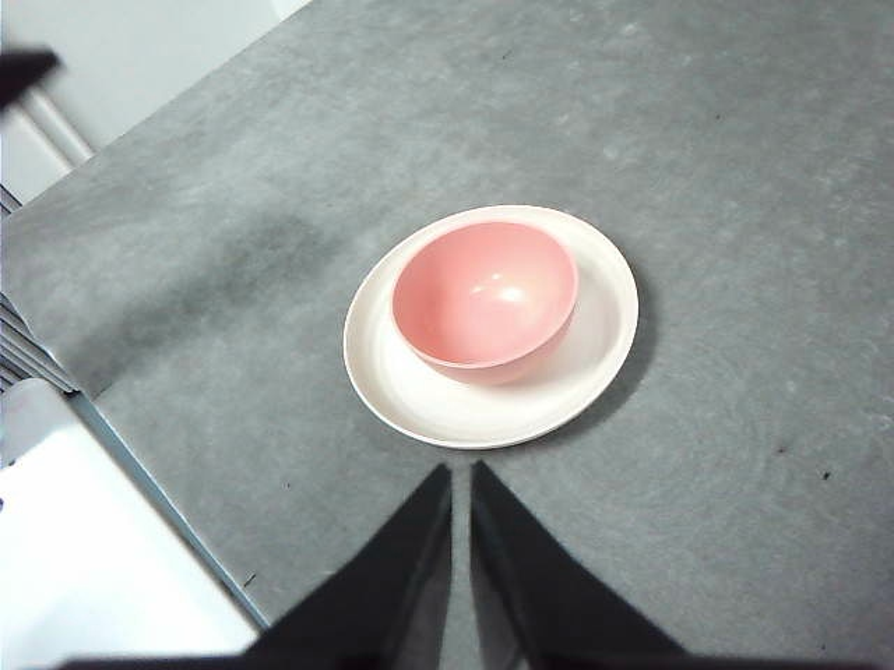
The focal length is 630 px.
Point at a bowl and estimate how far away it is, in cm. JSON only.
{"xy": [482, 299], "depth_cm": 43.9}
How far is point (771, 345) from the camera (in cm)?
38.6
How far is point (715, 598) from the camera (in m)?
0.313
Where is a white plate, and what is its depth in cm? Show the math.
Location: (439, 411)
Edges: (359, 393), (625, 260)
Size in pixels = √((625 − 359)² + (393 − 260)²) = 297 px
True size ≈ 20.1 cm
Depth = focal length × true size ÷ size in pixels = 630 × 20.1 ÷ 297 = 42.6 cm
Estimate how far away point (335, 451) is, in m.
0.417
